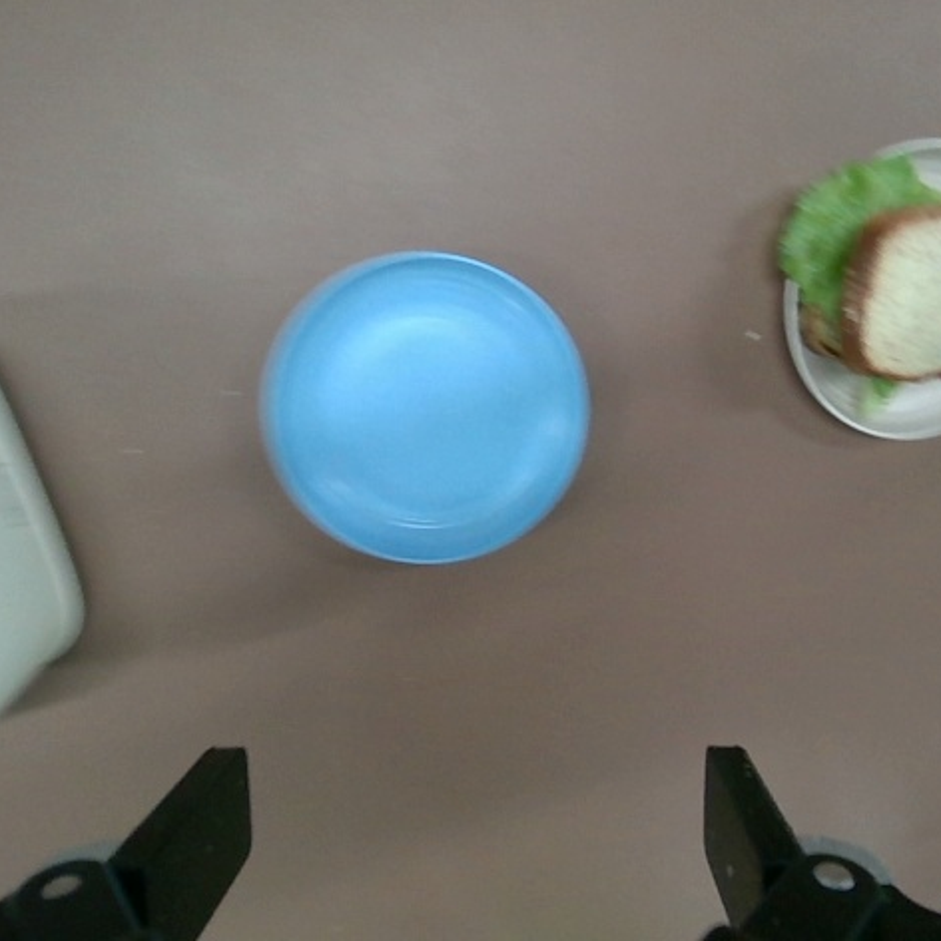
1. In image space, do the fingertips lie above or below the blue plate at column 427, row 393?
The fingertips appear below the blue plate at column 427, row 393 in the picture.
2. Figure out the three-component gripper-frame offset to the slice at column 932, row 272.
Move 260mm to the right, 158mm up and 327mm forward.
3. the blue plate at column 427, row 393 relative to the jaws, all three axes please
56mm to the left, 82mm up and 348mm forward, relative to the hand.
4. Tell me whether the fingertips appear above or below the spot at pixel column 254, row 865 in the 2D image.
In the 2D image, the fingertips are above the spot at pixel column 254, row 865.
